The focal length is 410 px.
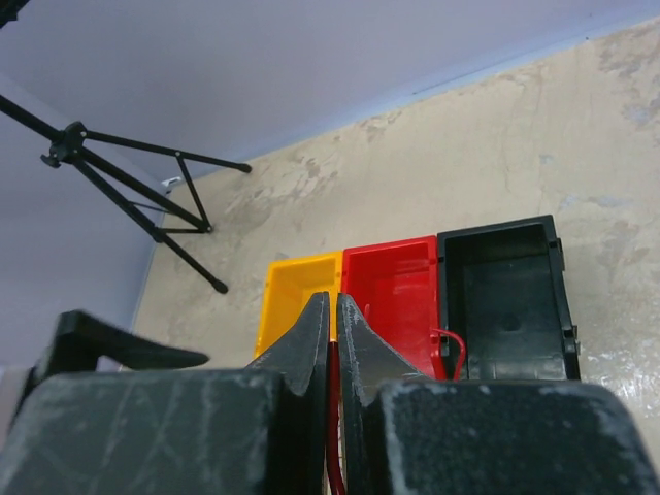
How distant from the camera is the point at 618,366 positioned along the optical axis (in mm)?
393

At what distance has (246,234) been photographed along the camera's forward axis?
74.5 centimetres

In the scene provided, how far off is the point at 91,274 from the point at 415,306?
2.167ft

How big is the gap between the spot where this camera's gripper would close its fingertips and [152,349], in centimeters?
27.5

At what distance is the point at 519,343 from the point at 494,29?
0.457 m

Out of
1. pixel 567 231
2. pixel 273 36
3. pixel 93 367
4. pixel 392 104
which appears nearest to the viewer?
pixel 93 367

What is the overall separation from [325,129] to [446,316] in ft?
1.548

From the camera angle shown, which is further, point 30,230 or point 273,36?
point 30,230

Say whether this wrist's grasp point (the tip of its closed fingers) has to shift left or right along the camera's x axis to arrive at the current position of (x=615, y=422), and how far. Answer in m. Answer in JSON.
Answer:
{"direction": "right", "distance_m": 0.023}

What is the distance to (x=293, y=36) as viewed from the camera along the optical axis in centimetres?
62.8

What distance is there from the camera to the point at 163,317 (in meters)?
0.765

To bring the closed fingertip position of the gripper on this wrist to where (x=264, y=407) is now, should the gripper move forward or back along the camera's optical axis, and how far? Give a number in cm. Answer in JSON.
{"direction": "back", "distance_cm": 11.5}

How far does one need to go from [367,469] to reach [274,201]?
714 millimetres

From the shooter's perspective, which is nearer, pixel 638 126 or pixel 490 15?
pixel 638 126

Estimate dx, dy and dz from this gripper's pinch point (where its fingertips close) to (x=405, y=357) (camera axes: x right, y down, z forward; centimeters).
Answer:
(8.5, 11.0, 35.1)

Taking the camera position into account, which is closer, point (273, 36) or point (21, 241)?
point (273, 36)

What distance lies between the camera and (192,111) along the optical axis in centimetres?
77.9

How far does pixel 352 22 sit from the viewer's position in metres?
0.599

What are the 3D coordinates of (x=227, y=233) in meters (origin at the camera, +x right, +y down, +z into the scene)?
(-0.211, -0.039, 0.774)

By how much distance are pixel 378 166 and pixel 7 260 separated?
0.651 meters

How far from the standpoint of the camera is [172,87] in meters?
0.730

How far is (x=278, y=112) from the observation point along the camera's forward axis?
0.764 meters

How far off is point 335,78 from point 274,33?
122 millimetres

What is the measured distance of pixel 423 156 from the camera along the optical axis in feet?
2.033

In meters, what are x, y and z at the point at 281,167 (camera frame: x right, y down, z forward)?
(-0.109, -0.165, 0.776)

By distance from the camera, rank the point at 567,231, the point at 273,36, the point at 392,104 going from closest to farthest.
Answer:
the point at 567,231 → the point at 273,36 → the point at 392,104

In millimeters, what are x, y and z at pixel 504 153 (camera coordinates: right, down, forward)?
(228, -138, 552)
